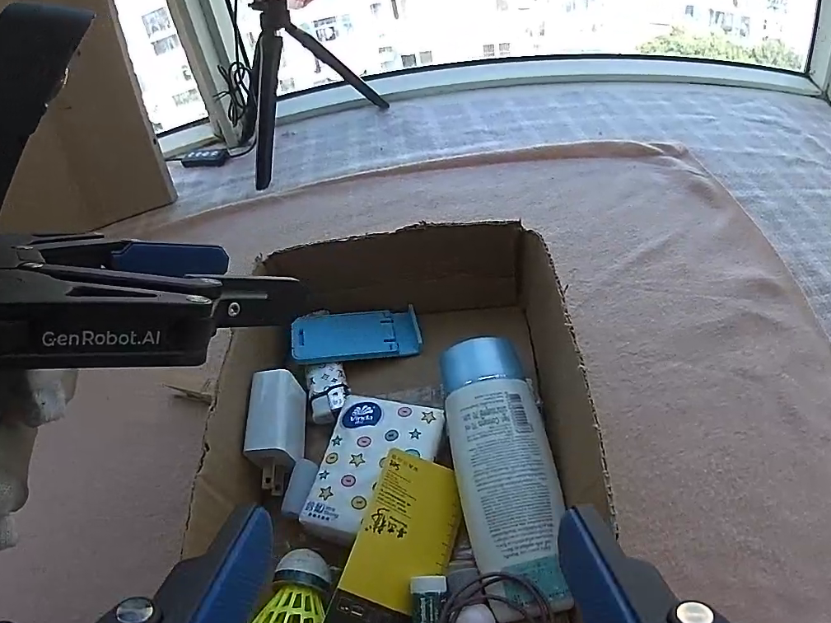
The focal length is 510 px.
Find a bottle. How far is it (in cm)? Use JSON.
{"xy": [513, 503], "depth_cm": 21.6}
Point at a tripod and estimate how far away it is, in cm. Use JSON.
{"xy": [261, 116], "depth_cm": 44.2}
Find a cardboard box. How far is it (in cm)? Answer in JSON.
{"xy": [472, 280], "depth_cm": 31.0}
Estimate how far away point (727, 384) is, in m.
0.27
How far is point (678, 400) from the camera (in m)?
0.27
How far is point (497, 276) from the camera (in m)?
0.31
